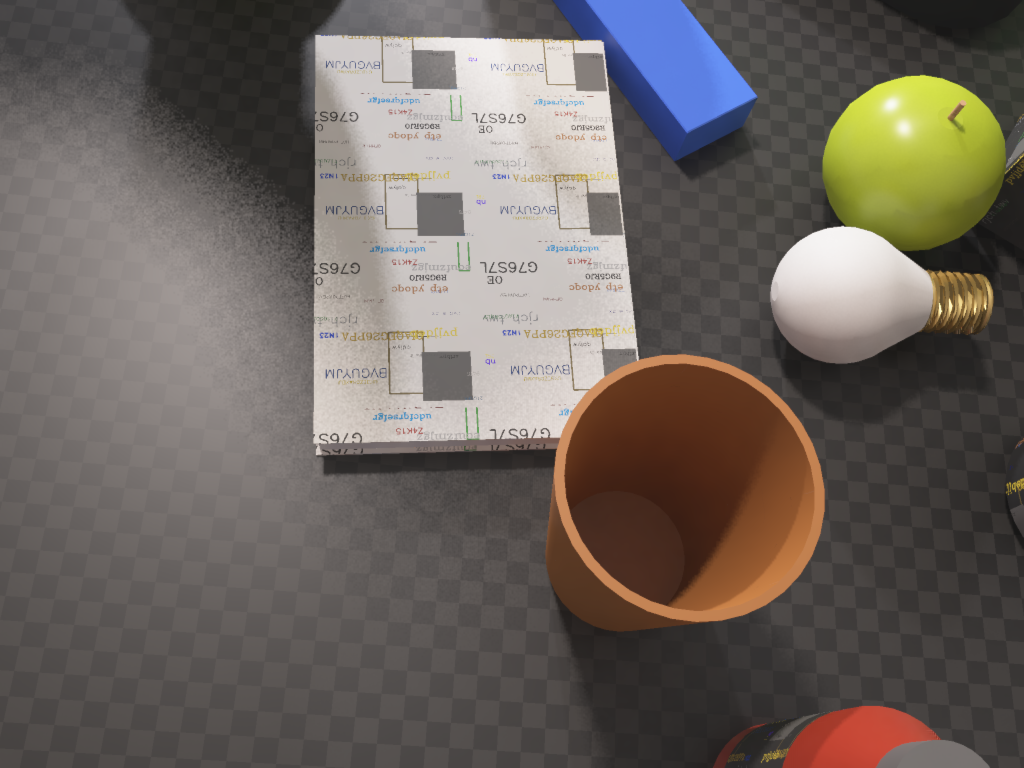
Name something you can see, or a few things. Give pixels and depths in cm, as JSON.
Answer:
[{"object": "book", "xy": [463, 242], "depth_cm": 43.8}, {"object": "bulb", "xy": [868, 297], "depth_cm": 40.6}]

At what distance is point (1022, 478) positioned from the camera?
42.4 centimetres

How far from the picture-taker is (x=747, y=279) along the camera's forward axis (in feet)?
1.521

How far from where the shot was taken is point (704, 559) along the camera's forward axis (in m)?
0.392

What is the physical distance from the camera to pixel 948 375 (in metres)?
0.457

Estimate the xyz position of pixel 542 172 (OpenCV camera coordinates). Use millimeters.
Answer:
(13, -90, 454)

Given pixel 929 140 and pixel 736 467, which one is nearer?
pixel 736 467

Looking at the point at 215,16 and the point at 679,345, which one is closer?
the point at 679,345

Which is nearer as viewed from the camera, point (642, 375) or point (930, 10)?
point (642, 375)

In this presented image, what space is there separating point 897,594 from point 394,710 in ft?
0.660

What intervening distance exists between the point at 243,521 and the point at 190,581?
2.9 cm

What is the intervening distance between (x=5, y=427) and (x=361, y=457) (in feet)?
0.445

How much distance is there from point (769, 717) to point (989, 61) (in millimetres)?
339

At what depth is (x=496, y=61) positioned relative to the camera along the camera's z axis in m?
0.472

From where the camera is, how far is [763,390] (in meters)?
0.326

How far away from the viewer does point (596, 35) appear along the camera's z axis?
0.487 meters

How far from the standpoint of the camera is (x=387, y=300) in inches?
16.74

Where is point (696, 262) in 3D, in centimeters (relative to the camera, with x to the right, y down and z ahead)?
(8.1, -5.3, 46.4)
